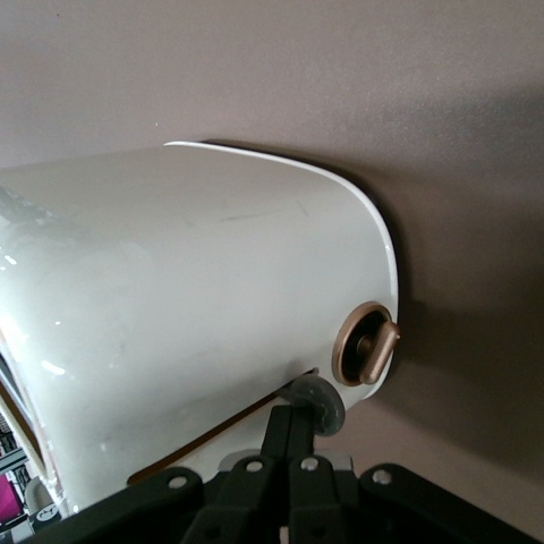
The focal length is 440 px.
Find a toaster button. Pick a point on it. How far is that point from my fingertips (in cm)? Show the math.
Where the fingertips would meet: pixel (297, 422), depth ≈ 15.5 cm
Toaster button: pixel (379, 353), depth ≈ 19.4 cm
Ahead = object depth − fingertip depth = 19.4 − 15.5 = 3.9 cm
Right of the fingertips ≈ 3.4 cm
Down from the fingertips ≈ -1.8 cm
Distance = √(ahead² + right² + down²) = √(3.9² + 3.4² + (-1.8)²) = 5.5 cm
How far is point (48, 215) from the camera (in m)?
0.153
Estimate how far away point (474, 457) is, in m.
0.229
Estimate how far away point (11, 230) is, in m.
0.143
